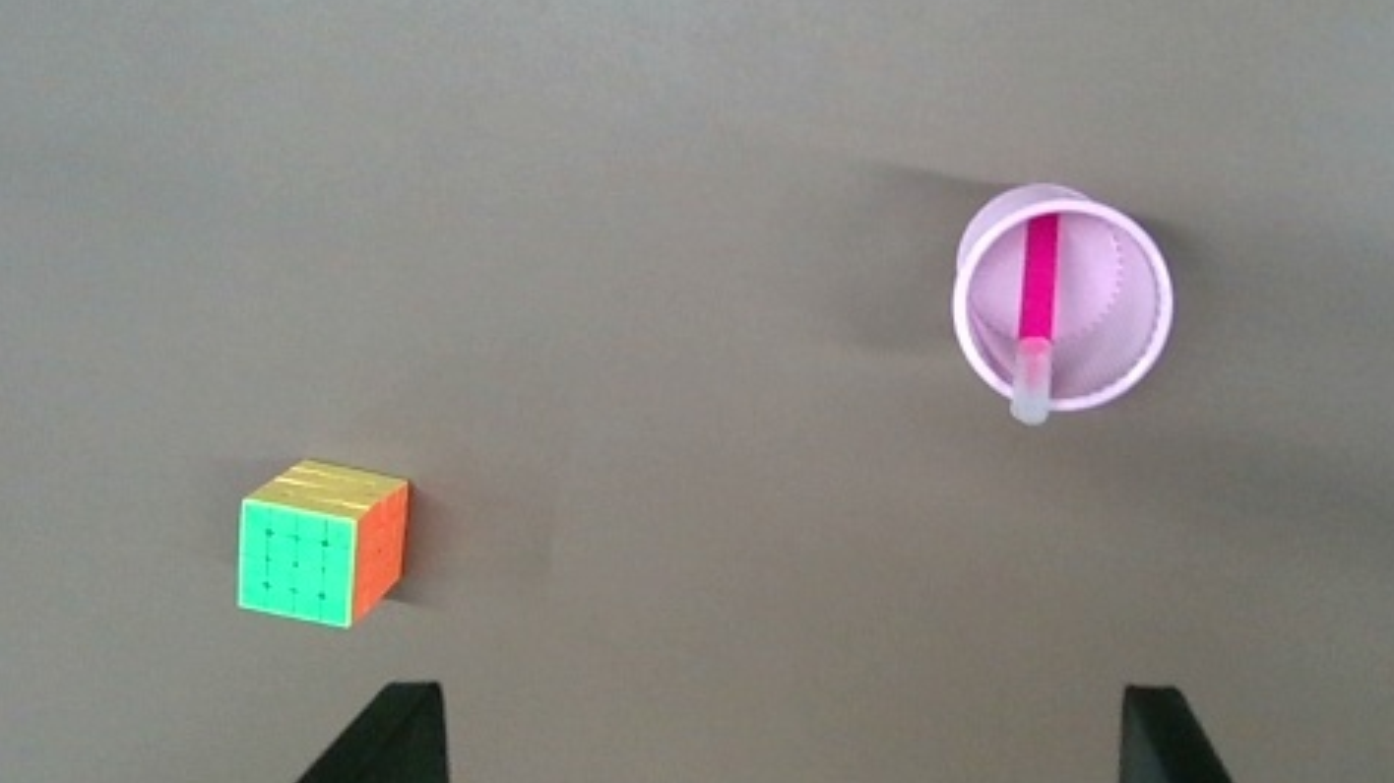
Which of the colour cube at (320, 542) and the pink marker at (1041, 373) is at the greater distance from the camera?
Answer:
colour cube
